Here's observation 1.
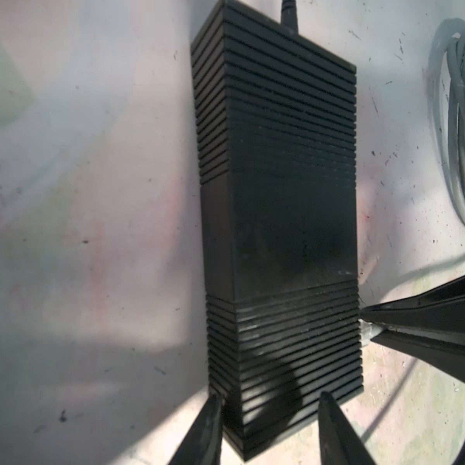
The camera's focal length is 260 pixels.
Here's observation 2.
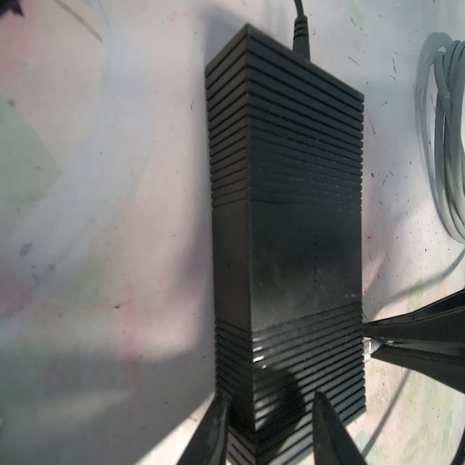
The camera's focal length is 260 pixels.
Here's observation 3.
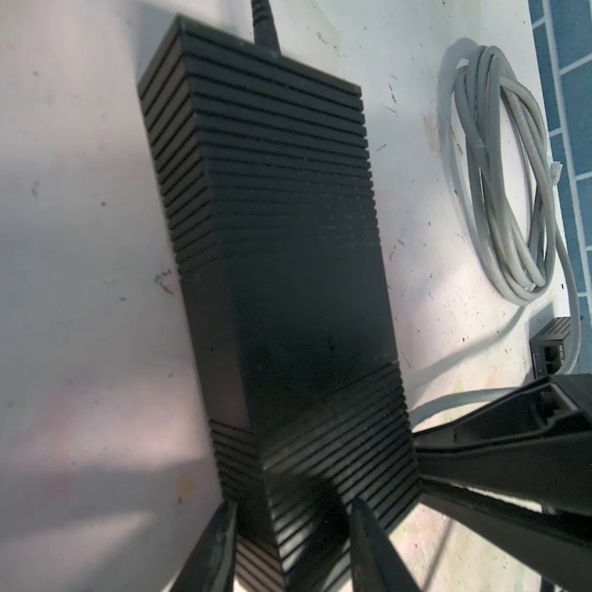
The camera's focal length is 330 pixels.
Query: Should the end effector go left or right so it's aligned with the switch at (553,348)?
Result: right
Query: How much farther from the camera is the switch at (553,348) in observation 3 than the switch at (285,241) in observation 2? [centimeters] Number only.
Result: 20
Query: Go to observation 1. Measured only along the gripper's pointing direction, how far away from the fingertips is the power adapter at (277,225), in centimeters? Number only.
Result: 3
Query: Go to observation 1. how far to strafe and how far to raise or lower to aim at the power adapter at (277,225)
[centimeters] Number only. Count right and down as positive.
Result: (0, -5)
